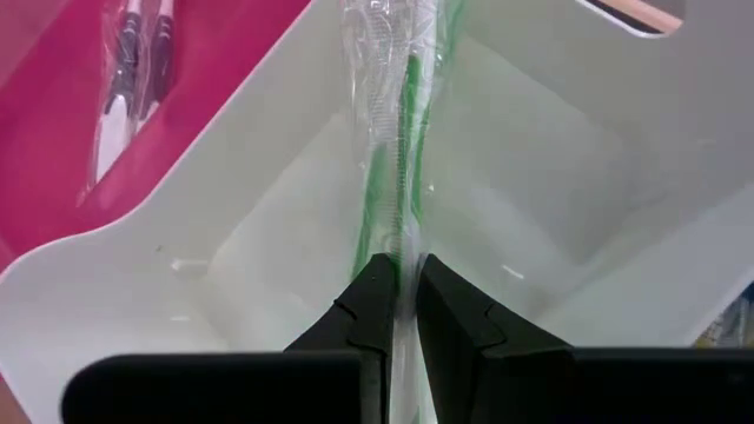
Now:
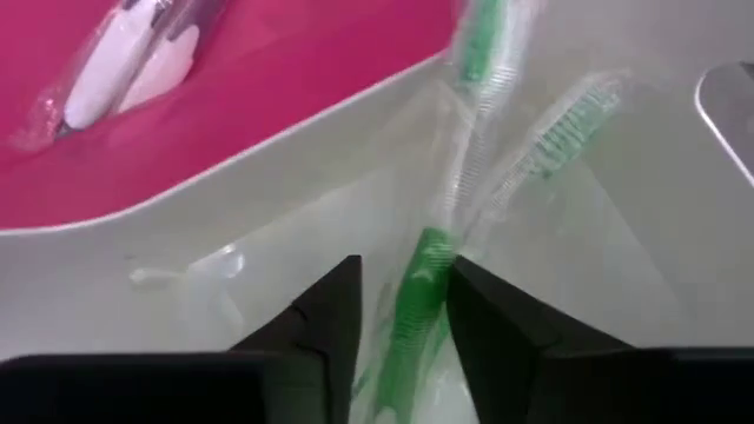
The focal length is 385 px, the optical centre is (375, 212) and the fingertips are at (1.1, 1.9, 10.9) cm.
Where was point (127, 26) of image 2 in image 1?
[113, 121]
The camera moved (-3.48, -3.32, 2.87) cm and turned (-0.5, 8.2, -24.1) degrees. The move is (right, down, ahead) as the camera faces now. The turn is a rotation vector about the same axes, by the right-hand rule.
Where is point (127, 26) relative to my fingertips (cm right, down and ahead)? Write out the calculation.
In image 1: (113, 121)
Lens distortion: small
With the camera's turn undone = (113, 121) rotated by (0.5, -8.2, 24.1) degrees = (95, -15)
Shift in y = -15 − 26 = -41 px
Pixels from centre = -15 − 212 = -227 px
Depth = (focal length × move down − pixels from centre × move ahead) / shift = (385 × (-3.32) − (-227) × 2.87) / (-41) = (-1278.2 − (-651.49)) / (-41) = -626.71 / (-41) = 15.3 cm
Right of the camera ≈ -10.0 cm
Down from the camera ≈ -7.5 cm
Offset = (right, down, depth) − fingertips = (-10.0, -7.5, 15.3) − (1.1, 1.9, 10.9) = (-11.1, -9.4, 4.4) cm
If I closed now, would that point be between the fingertips? no
